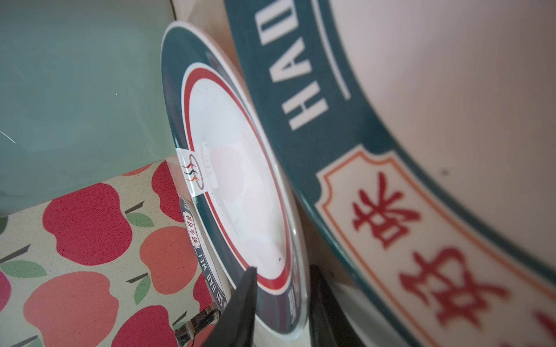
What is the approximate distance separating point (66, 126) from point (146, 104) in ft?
0.188

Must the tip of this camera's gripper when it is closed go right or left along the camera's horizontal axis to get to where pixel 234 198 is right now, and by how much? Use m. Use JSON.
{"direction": "left", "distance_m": 0.034}

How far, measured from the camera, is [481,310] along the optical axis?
0.033 m

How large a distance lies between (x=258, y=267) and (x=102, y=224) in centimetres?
53.5

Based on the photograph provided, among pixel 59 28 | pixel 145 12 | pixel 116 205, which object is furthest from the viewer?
pixel 116 205

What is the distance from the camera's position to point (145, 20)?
13.0 cm

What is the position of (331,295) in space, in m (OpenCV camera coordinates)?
(0.019, 0.045, 0.071)

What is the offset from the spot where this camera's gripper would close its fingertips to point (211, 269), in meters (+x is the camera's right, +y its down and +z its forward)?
(-0.122, 0.121, 0.248)

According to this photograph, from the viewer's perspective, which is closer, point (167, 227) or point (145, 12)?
point (145, 12)

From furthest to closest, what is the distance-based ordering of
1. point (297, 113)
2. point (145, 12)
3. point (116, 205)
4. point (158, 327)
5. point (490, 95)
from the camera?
point (158, 327) → point (116, 205) → point (145, 12) → point (297, 113) → point (490, 95)

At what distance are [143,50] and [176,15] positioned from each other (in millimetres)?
34

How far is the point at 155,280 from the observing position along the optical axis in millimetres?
535

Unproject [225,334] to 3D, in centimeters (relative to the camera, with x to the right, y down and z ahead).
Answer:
(-1.7, 4.8, 5.8)

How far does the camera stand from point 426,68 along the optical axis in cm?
3.4

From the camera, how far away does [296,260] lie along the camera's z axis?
7.1 cm

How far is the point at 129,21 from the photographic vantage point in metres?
0.125

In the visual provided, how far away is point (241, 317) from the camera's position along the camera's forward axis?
6.5cm

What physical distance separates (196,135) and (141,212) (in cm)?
47.9

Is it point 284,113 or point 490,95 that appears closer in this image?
point 490,95

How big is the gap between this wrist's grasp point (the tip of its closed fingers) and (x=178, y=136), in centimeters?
15.2

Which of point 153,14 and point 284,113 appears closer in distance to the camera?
point 284,113

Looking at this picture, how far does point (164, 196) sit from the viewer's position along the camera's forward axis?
0.542m

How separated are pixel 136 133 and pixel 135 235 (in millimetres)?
431

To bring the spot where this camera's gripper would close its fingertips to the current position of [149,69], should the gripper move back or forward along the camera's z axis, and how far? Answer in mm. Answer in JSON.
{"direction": "forward", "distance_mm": 61}

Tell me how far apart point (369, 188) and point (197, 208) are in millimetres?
197

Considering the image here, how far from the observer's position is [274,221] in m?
0.104

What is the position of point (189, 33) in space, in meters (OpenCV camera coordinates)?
(-0.039, -0.053, 0.083)
